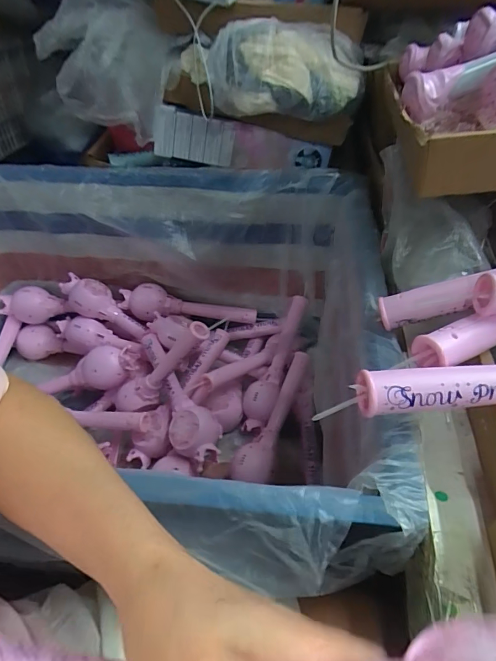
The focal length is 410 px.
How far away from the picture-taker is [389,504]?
29.3 centimetres

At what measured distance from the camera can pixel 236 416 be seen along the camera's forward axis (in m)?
0.816

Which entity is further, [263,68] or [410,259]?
[263,68]

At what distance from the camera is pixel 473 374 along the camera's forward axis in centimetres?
31.6

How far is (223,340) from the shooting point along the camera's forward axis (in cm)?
85.4

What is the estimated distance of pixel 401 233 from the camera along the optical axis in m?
0.481

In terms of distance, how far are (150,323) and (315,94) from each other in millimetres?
536

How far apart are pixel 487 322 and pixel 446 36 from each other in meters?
0.410

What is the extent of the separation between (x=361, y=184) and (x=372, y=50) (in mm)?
233

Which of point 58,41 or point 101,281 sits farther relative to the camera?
point 101,281

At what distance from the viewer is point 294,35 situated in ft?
1.977

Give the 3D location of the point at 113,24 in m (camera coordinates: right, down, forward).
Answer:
(-0.230, -0.524, 0.693)

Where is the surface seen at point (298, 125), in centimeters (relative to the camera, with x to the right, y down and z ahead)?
(8.9, -36.0, 71.1)

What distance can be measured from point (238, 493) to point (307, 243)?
0.603 meters

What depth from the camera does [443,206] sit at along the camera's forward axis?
1.493ft

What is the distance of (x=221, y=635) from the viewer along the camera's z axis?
0.160 meters

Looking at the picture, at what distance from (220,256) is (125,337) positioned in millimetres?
284

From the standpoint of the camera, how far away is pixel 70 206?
0.808 m

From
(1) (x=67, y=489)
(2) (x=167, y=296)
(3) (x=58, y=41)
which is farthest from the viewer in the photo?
(2) (x=167, y=296)

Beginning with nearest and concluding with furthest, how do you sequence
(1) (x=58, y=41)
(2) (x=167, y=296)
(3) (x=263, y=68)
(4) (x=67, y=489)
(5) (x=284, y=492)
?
(4) (x=67, y=489) < (5) (x=284, y=492) < (3) (x=263, y=68) < (1) (x=58, y=41) < (2) (x=167, y=296)

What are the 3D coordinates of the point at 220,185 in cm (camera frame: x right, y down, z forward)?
(-5.1, -27.0, 75.2)

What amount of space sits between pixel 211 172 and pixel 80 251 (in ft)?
1.152

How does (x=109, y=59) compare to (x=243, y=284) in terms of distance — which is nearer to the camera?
(x=109, y=59)
